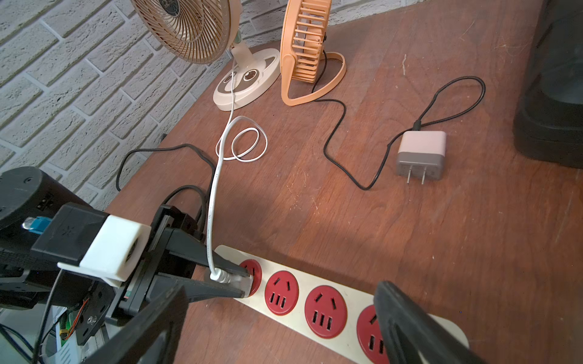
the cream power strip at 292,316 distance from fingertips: 4 inches
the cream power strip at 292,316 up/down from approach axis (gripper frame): down: 4 inches
